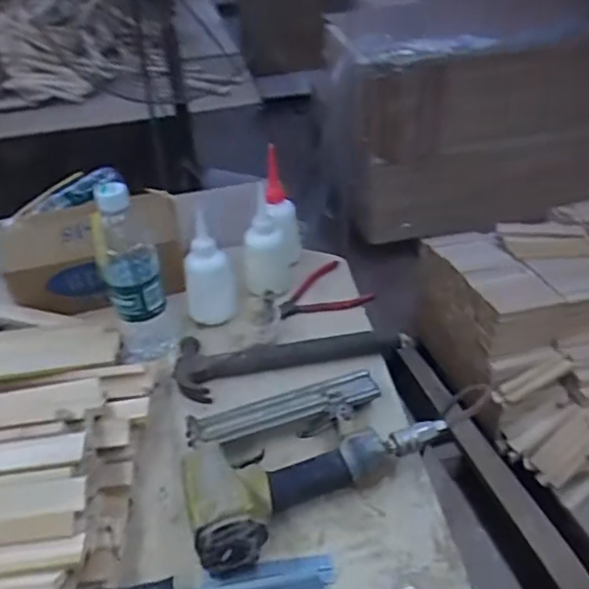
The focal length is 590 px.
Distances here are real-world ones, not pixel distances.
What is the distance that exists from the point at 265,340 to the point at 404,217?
1393mm

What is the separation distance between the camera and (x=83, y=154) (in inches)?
67.98

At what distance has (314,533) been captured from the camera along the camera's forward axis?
547 mm

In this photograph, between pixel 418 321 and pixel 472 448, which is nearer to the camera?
pixel 472 448

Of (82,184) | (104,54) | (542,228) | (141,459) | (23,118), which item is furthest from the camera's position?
(104,54)

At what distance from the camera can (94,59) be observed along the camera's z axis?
1816 mm

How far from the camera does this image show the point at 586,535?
3.819ft

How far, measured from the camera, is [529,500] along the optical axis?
1.23 meters

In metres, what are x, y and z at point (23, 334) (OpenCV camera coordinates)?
(-0.344, 0.051, 0.751)

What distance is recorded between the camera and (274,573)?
51.6 cm

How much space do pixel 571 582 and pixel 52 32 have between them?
6.491 ft

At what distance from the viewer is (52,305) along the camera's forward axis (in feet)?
2.69

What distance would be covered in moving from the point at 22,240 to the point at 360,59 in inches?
42.83

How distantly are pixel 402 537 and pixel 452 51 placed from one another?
1448 mm

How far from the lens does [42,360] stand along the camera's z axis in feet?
2.26

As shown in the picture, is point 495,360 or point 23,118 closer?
point 495,360

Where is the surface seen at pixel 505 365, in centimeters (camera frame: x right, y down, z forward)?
(45.5, 15.3, 127.2)

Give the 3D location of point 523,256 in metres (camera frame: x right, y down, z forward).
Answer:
(0.531, -0.089, 1.369)

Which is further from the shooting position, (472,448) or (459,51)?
(459,51)

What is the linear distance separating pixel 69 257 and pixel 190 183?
80.8 centimetres

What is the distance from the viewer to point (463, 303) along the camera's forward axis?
4.387 feet

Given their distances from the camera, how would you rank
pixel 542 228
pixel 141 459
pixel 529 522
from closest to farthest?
pixel 141 459 → pixel 529 522 → pixel 542 228

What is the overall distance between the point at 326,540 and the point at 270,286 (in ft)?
1.26
